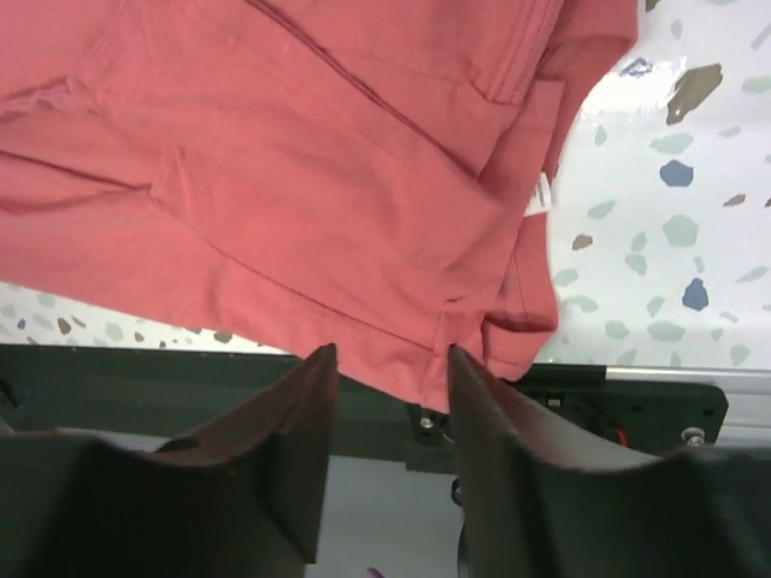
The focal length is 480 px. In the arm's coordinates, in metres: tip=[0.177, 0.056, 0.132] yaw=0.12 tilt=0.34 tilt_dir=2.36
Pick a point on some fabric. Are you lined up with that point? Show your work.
Fabric: pixel (295, 175)
Going straight down, the gripper lands at: (443, 198)
Gap right in the picture ≈ -0.083 m
Gap up in the picture ≈ 0.005 m
Picture right, in the arm's axes = (cos(yaw), sin(yaw)) = (cos(0.12), sin(0.12)) = (0.993, 0.120)
Picture up, in the arm's axes = (-sin(yaw), cos(yaw)) = (-0.120, 0.993)
Move = gap right * picture right + gap up * picture up = -0.083 * (0.993, 0.120) + 0.005 * (-0.120, 0.993) = (-0.083, -0.005) m
Target = tip + move = (0.177, 0.056) + (-0.083, -0.005) = (0.094, 0.051) m
Distance to move = sqrt((-0.083)^2 + (-0.005)^2) = 0.083 m
Lined up (within 0.02 m)? 0.083 >= 0.02, so no
